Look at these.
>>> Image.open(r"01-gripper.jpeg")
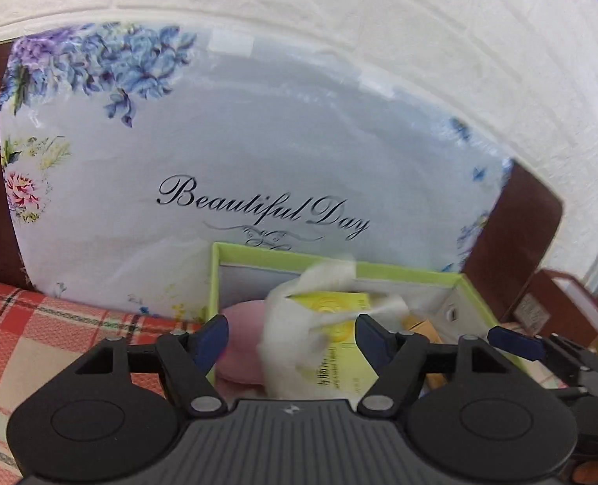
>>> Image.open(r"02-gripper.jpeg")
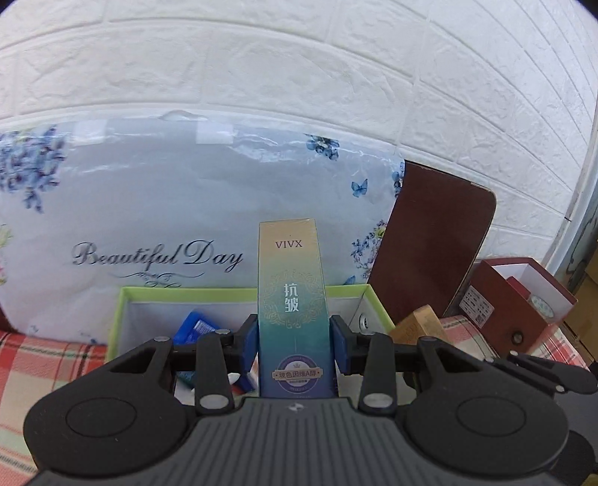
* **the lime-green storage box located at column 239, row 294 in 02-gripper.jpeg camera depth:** 27.9 cm
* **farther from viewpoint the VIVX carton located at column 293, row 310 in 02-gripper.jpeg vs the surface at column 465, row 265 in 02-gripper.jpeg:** the surface at column 465, row 265 in 02-gripper.jpeg
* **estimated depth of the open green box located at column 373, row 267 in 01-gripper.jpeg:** 27.1 cm
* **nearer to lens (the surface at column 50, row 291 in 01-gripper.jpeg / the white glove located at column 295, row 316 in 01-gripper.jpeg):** the white glove located at column 295, row 316 in 01-gripper.jpeg
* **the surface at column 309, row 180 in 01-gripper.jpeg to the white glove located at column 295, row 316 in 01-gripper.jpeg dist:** 10.0 cm
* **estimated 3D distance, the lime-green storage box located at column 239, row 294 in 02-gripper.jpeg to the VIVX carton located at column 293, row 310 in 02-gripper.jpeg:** 15.5 cm
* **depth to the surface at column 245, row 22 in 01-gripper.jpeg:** 16.2 cm
